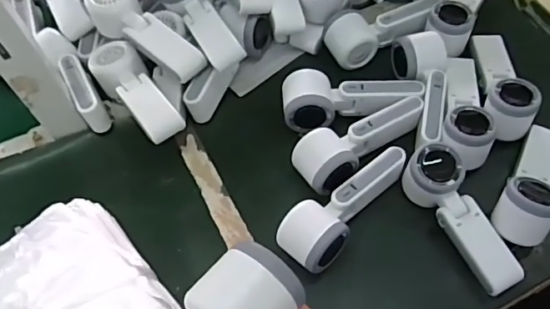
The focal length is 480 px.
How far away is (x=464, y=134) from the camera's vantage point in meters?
0.51

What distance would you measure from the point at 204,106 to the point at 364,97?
0.19m

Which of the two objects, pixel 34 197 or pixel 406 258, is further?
pixel 34 197

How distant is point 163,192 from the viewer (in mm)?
559

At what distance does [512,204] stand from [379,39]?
10.88 inches

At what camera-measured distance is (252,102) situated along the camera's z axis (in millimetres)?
619

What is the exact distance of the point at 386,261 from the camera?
0.50 meters

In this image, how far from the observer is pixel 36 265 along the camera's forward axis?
0.47 metres

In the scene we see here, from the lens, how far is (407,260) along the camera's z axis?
498mm

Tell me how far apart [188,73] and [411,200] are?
29.3cm

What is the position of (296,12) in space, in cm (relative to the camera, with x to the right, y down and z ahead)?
(3.1, -17.4, 62.4)

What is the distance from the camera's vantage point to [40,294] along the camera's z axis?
1.478 ft

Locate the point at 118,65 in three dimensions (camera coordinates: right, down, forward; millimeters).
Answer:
(-178, -100, 603)

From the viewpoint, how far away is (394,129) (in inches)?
21.72

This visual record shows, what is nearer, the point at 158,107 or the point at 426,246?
the point at 426,246

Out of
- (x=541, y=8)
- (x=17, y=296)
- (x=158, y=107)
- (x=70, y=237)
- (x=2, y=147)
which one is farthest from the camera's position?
(x=541, y=8)

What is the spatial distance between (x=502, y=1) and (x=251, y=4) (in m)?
0.38

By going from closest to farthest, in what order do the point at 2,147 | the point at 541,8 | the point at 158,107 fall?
the point at 158,107
the point at 2,147
the point at 541,8

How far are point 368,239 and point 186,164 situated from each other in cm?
22.6

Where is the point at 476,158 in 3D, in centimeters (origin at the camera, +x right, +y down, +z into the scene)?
(23.7, 0.5, 54.0)

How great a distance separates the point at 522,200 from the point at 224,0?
1.470 feet

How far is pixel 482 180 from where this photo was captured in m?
0.56

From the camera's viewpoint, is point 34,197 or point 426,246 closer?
point 426,246
